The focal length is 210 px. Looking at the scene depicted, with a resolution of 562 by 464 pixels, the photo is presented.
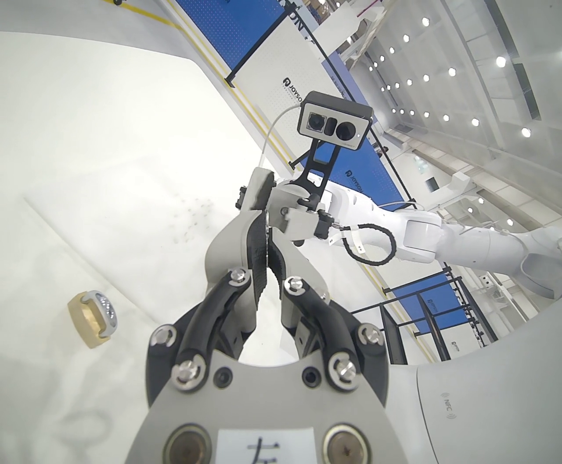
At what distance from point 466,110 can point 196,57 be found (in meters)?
5.275

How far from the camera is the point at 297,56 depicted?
2280 mm

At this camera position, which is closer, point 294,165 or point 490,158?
point 294,165

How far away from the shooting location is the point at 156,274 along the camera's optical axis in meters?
0.249

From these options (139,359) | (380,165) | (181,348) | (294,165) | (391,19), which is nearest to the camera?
(181,348)

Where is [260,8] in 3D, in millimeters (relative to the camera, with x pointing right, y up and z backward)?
(-142, 2443, -2126)

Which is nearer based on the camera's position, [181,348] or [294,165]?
[181,348]

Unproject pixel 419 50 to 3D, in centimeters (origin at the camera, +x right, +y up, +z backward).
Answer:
(309.4, 384.6, -407.8)

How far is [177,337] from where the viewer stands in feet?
0.238

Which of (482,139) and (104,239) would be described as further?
(482,139)

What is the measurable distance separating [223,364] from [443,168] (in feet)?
22.277

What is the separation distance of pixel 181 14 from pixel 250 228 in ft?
11.523

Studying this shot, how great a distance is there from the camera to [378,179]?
284.1 cm

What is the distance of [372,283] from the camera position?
3.960m

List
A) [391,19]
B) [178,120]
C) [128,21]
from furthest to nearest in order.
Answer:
[391,19]
[128,21]
[178,120]

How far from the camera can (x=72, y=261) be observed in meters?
0.189

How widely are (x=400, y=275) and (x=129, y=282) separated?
14.877 feet

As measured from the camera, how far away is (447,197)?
492.0 centimetres

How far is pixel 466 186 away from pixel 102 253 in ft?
20.566

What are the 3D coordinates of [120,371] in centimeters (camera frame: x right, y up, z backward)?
(-14.1, -12.8, -18.4)

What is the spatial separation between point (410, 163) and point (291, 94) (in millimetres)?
4593

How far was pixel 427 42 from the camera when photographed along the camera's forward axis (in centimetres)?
376.9

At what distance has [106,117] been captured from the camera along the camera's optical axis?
0.281 m
